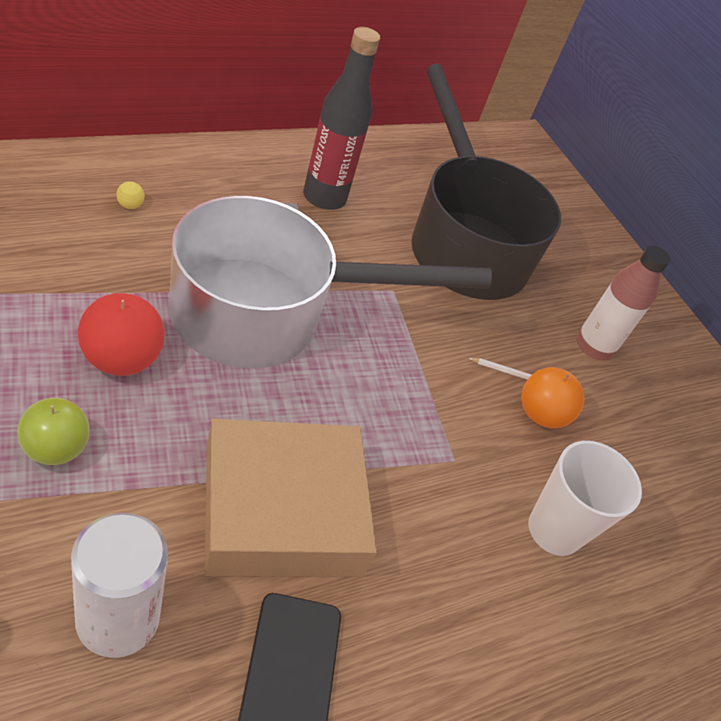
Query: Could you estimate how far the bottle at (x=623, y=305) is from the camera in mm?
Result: 935
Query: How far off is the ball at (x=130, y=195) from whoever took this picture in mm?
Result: 951
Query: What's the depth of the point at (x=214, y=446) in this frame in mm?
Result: 732
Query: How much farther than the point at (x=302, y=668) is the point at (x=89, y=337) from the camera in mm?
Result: 101
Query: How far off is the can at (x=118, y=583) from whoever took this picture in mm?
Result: 559
